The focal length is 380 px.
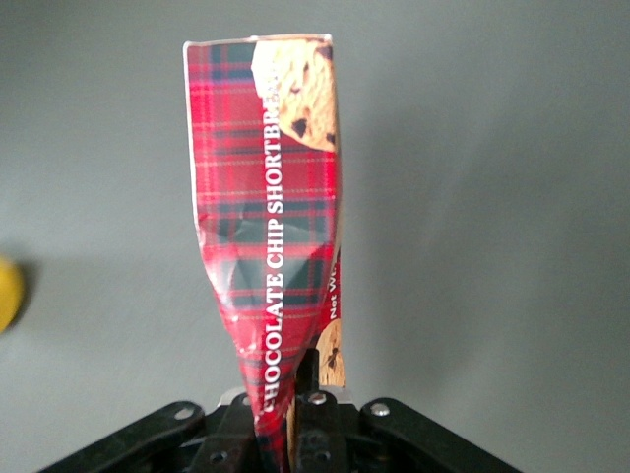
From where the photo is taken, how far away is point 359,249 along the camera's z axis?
280mm

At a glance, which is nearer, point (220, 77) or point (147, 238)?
point (220, 77)

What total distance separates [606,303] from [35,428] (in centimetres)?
44.6

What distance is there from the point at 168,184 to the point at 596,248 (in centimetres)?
31.3

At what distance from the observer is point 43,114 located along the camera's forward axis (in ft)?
0.94

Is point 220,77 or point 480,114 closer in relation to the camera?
point 220,77

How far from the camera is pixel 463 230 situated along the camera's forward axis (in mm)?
275

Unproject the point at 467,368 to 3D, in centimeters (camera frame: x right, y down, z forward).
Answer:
(11.0, 9.3, 27.9)

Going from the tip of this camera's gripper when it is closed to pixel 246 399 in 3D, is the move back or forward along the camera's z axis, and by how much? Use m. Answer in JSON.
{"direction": "back", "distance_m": 0.048}

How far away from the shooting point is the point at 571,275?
271mm

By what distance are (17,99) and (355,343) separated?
315mm

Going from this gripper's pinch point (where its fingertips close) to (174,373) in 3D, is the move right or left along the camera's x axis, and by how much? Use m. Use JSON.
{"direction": "left", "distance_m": 0.098}

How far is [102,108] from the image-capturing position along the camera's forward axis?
28.4 centimetres

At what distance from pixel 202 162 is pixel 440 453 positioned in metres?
0.09

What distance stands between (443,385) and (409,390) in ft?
0.08

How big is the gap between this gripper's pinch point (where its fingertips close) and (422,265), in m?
0.15

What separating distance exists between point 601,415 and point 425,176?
213mm

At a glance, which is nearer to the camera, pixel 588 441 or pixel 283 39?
pixel 283 39

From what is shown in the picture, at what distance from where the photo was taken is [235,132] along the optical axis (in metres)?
0.10

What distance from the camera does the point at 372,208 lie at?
278 millimetres

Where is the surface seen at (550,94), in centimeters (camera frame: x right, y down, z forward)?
(16.3, -10.3, 26.5)

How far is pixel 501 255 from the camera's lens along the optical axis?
274mm

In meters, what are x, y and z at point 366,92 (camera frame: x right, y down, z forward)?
(0.035, -0.107, 0.272)

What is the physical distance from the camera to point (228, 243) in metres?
0.10

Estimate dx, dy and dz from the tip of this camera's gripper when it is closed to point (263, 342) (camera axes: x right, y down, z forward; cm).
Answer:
(-0.2, -2.6, -6.2)
